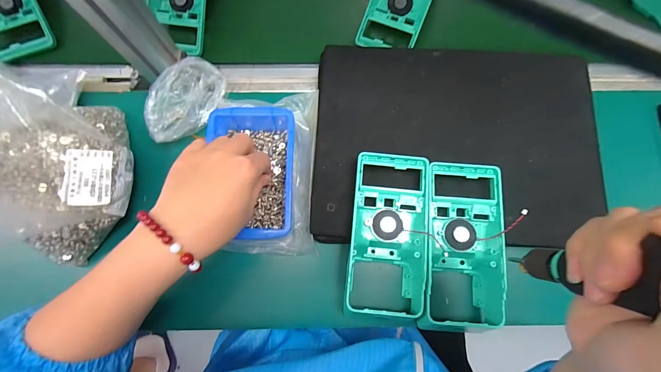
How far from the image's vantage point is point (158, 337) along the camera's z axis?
961mm

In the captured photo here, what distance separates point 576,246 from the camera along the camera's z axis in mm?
170

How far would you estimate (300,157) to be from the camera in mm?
383

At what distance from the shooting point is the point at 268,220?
1.160 ft

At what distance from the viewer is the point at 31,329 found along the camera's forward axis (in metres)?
0.23

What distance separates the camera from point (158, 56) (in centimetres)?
33.9

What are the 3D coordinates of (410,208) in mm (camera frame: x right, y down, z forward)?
(89, 25, 333)

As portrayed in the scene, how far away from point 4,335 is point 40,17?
0.42m

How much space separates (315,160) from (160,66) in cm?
21.4

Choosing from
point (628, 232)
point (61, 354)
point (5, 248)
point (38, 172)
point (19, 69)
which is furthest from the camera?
point (19, 69)

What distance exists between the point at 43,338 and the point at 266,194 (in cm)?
22.3

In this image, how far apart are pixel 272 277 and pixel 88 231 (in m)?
0.26

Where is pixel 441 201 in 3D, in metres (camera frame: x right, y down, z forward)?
(0.122, 0.017, 0.331)

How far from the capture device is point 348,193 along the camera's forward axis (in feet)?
1.12

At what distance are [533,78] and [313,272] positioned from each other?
433 mm

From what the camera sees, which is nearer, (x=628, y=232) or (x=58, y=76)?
(x=628, y=232)

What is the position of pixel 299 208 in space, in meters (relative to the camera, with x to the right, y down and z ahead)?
(-0.039, 0.028, 0.370)

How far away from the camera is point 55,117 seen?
0.30 metres

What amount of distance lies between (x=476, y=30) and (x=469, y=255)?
1.834ft

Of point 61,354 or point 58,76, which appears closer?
point 61,354

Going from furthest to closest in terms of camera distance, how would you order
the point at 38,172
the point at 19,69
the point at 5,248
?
the point at 19,69, the point at 5,248, the point at 38,172

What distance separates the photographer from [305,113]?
1.274 ft

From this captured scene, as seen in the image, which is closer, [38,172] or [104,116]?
[38,172]
